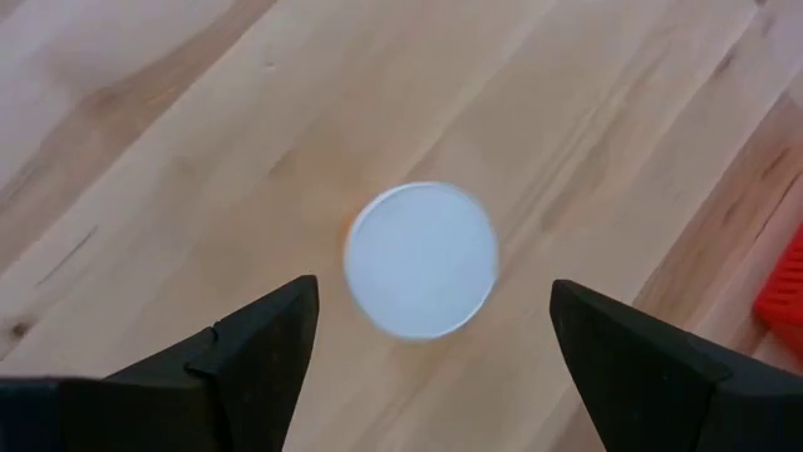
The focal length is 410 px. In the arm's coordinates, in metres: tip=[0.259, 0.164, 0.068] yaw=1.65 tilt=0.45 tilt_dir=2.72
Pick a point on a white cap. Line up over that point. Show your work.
White cap: at (419, 258)
Going straight down, the gripper lands at: (433, 297)
Error right in the image ≈ -0.004 m
Error up in the image ≈ 0.011 m
Image right, in the arm's axes = (cos(yaw), sin(yaw)) = (cos(1.65), sin(1.65)) = (-0.079, 0.997)
Image up, in the arm's axes = (-sin(yaw), cos(yaw)) = (-0.997, -0.079)
Move = error right × image right + error up × image up = -0.004 × (-0.079, 0.997) + 0.011 × (-0.997, -0.079) = (-0.011, -0.005) m
Goal = tip + move = (0.259, 0.164) + (-0.011, -0.005) = (0.248, 0.159) m
Length of the move = √((-0.011)² + (-0.005)²) = 0.012 m
Lined up before the move (within 0.02 m)? 0.012 < 0.02, so yes
